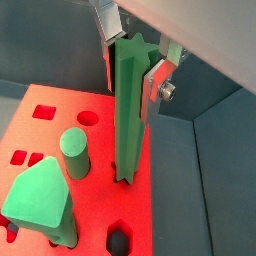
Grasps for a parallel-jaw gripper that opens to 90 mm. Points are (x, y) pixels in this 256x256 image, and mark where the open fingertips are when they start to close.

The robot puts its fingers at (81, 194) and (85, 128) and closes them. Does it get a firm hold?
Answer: No

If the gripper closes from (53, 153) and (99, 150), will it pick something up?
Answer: Yes

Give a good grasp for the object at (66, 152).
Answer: [[56, 165], [96, 151]]

